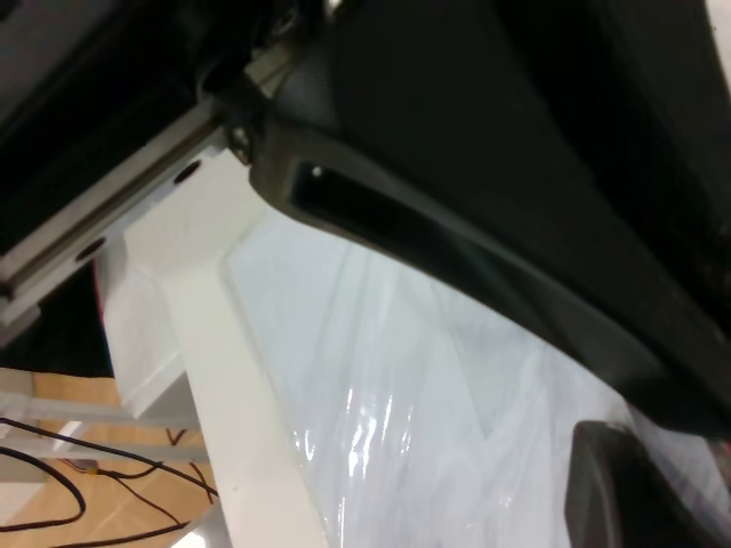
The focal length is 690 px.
camera-to-spot at [215, 202] distance (centimeters): 44.6
the spot at [48, 344] / the spot at [355, 404] distance (centimeters): 83.6
the spot at [48, 344] distance to camera (centimeters): 103.0
the spot at [632, 473] vs the spot at [517, 509] farther: spot at [517, 509]
the spot at [230, 499] camera depth (centimeters): 37.8
camera-to-spot at [355, 404] distance (centimeters): 33.0
